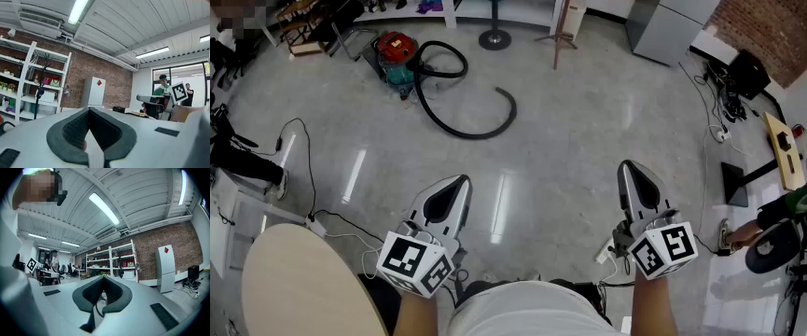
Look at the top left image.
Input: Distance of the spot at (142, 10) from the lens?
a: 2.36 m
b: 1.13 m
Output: b
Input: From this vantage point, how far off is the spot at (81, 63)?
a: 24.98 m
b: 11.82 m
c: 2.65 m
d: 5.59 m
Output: c
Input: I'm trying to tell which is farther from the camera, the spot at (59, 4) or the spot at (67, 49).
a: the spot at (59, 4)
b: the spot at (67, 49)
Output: b
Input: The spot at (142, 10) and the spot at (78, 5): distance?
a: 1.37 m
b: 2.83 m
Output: a
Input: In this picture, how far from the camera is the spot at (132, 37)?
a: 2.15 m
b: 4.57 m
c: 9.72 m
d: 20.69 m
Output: a
